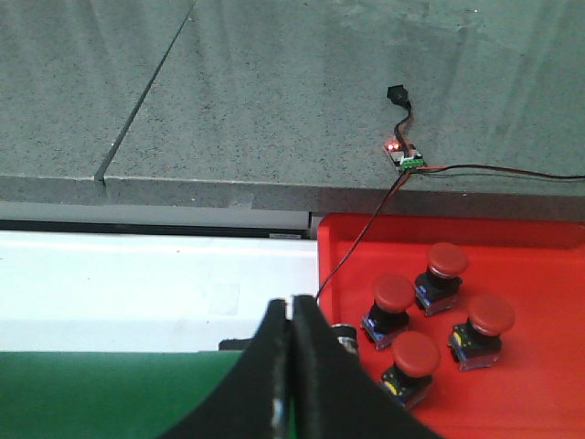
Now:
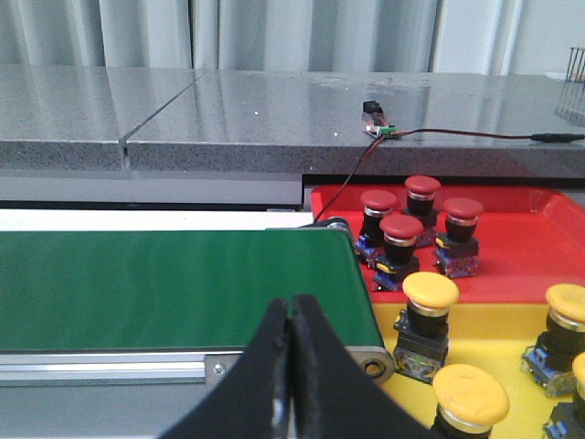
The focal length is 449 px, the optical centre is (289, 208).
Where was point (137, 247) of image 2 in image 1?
[116, 385]
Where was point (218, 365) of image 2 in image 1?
out of view
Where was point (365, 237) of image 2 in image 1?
[374, 323]
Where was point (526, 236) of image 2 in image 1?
[556, 295]
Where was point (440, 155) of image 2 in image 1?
[472, 200]
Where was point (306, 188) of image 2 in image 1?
[314, 217]
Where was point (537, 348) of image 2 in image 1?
out of view
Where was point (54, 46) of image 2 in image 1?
out of view
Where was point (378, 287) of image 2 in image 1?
hidden
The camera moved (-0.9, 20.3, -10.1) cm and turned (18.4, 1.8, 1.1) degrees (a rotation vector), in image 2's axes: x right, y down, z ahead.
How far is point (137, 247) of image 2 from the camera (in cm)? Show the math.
Same point in image 1: (116, 385)
Lens distortion: small
Corrected for the turn = (116, 385) rotated by (-18.4, -1.8, -1.1) degrees = (66, 593)
Disparity in y = 593 - 247 = 346 px
Pixels from centre = 593 - 208 = 385 px
Depth = (focal length · move down - pixels from centre · move ahead) / disparity = (449 · 20.3 - 385 · (-10.1)) / 346 = (9114.7 - (-3888.5)) / 346 = 13003.2 / 346 = 37.6 cm
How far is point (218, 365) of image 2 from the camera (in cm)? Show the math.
Same point in image 1: out of view, so can't triangulate
Depth by eye ≈ 27.3 cm
